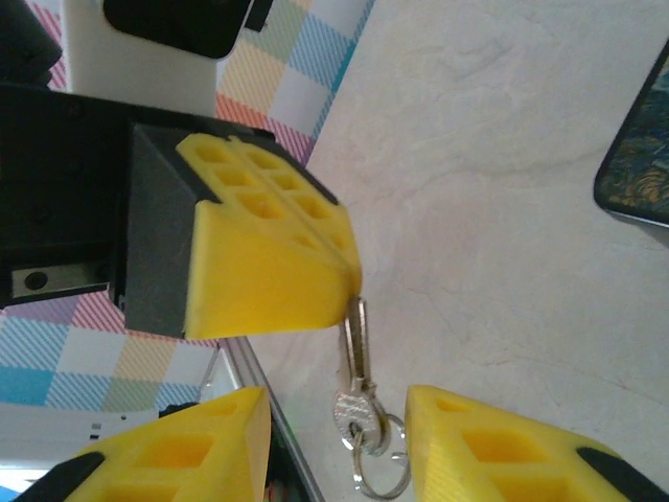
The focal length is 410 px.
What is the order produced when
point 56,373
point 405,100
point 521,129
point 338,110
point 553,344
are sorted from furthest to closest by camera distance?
1. point 56,373
2. point 338,110
3. point 405,100
4. point 521,129
5. point 553,344

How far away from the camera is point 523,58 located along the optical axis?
35.3 centimetres

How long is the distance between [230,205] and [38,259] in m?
0.072

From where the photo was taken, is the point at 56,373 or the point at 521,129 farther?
the point at 56,373

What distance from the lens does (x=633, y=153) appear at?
175 millimetres

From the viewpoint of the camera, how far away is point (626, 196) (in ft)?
0.565

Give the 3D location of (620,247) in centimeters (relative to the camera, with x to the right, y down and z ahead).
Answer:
(17.7, -0.3, 24.8)

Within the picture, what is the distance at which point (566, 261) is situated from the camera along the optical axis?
0.274 meters

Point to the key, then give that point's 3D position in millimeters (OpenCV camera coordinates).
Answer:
(355, 340), at (6, 21, 96)

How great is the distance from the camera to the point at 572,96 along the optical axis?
30.3 centimetres

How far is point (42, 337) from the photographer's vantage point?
650 mm

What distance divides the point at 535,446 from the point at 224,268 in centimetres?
6.8

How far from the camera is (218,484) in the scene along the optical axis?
0.190 ft

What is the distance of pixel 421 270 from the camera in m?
0.386

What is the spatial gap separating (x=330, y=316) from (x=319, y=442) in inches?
15.56

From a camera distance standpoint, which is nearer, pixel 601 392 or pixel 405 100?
pixel 601 392

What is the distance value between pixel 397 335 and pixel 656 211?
0.836 feet

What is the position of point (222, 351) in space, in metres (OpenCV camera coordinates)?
(-0.198, 0.183, 0.756)
